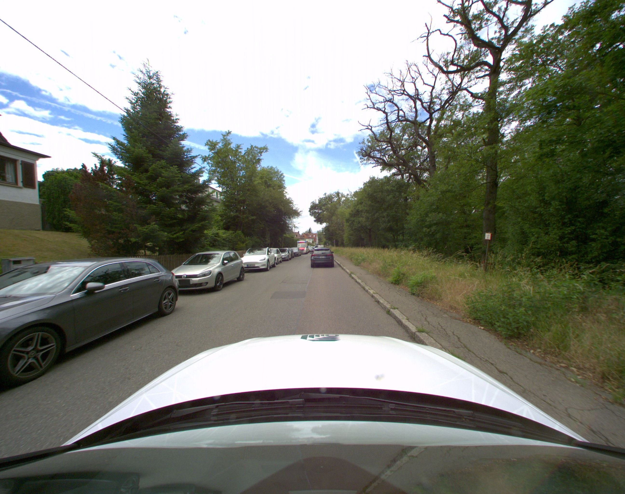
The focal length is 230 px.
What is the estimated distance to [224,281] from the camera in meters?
9.29

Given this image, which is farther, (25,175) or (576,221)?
(25,175)

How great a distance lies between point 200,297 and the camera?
7.54m

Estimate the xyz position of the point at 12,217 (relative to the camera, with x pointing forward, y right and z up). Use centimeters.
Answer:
(1269, -1650, 150)

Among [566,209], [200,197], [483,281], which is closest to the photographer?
[483,281]

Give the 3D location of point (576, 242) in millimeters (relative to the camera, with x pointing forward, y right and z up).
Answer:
(7291, 8084, 98)

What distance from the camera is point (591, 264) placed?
21.5 ft

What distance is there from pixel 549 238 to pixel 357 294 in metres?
6.31

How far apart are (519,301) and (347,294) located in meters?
4.43

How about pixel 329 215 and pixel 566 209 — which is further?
pixel 329 215

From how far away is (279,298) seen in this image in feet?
23.0

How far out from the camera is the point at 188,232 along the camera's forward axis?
1191 cm

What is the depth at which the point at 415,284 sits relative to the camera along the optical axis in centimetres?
746

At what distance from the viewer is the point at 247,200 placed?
77.7ft

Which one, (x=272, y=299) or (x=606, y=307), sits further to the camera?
(x=272, y=299)

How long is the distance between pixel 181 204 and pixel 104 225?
9.91 feet

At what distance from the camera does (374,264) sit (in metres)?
12.7

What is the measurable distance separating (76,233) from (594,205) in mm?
23266

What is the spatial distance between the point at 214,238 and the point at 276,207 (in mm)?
9675

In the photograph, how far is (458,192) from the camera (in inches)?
506

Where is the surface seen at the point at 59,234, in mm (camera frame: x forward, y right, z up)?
(12425, -13689, 593)

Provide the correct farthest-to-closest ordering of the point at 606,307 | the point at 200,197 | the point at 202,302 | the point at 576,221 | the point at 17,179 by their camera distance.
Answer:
the point at 17,179
the point at 200,197
the point at 576,221
the point at 202,302
the point at 606,307

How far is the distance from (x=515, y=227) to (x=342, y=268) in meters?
9.23
